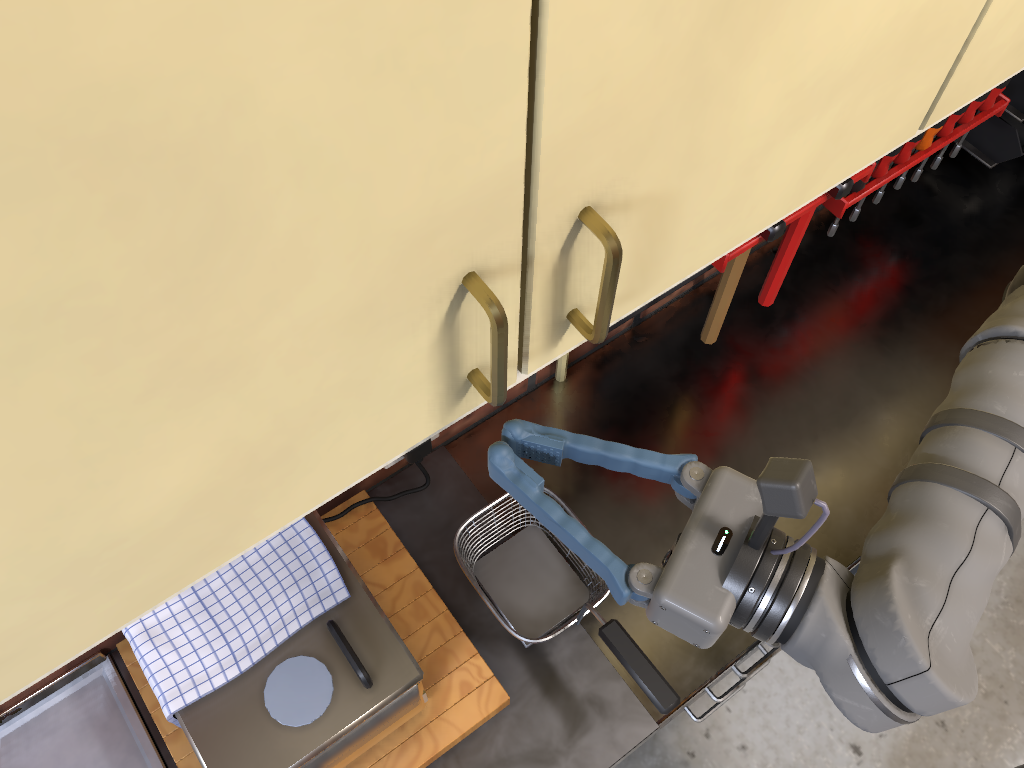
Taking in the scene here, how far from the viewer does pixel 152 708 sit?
1.06 meters

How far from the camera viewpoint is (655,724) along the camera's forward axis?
3.585ft

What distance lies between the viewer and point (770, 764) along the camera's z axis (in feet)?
6.28

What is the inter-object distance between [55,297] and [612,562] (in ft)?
1.10

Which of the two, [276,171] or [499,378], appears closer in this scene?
[276,171]

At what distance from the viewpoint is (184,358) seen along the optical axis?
399 millimetres

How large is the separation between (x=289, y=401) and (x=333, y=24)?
213mm

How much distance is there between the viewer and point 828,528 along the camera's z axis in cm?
122.4

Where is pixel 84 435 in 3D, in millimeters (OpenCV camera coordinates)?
(-186, 22, 395)

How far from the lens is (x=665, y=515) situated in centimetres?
123.0

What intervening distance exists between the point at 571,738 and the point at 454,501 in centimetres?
33.8

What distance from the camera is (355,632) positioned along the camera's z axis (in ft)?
3.12

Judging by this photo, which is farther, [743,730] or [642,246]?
[743,730]

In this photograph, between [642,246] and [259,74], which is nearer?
[259,74]

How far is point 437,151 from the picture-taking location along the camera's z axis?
1.317 ft

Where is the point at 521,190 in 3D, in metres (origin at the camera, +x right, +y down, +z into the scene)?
(0.005, -0.098, 0.463)

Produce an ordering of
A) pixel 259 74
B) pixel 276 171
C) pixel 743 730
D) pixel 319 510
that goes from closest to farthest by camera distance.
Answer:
pixel 259 74, pixel 276 171, pixel 319 510, pixel 743 730

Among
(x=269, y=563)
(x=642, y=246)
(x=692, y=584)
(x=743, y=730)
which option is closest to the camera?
(x=692, y=584)

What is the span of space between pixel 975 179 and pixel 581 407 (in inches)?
32.38

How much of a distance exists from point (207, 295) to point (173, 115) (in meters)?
0.09

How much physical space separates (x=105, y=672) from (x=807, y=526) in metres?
0.92

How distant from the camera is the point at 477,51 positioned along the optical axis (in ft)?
1.22

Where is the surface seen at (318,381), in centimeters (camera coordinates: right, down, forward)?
(-10.1, -0.1, 47.7)
